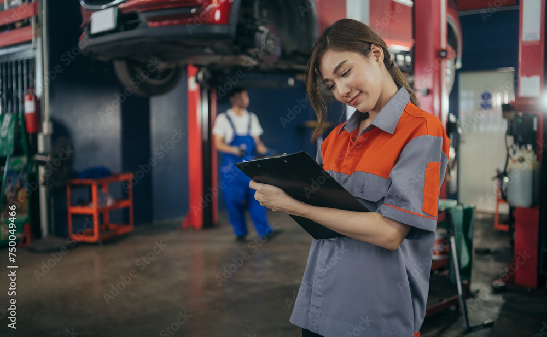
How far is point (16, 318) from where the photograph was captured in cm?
250

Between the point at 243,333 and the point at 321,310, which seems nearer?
the point at 321,310

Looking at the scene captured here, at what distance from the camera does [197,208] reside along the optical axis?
4961 mm

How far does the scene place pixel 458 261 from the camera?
251 centimetres

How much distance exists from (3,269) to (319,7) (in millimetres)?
3482

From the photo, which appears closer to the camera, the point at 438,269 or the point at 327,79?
the point at 327,79

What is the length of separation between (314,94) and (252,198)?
334 cm

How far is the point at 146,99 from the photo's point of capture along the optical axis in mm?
5199

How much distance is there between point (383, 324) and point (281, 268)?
259 centimetres

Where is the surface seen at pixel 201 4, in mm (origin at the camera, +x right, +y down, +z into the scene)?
(-463, -1051, 2645)

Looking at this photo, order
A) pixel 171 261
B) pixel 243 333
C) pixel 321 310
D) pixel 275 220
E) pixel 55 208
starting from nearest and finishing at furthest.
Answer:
pixel 321 310
pixel 243 333
pixel 171 261
pixel 55 208
pixel 275 220

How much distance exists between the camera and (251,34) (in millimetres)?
3008

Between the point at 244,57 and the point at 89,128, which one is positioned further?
the point at 89,128

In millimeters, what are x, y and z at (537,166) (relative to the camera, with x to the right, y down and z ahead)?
(1856, -17, 2910)

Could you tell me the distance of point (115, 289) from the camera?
298cm

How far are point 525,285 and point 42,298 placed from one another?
3.38m

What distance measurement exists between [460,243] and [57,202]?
3851 mm

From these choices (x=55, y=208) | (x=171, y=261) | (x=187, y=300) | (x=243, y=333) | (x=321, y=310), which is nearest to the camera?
(x=321, y=310)

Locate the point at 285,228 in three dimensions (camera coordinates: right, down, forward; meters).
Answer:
(0.15, 0.72, 4.93)

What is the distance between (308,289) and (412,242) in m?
0.27

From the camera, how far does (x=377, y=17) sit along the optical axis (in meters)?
3.77

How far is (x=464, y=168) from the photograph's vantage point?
6.22 meters

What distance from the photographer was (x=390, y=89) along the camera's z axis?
3.15ft
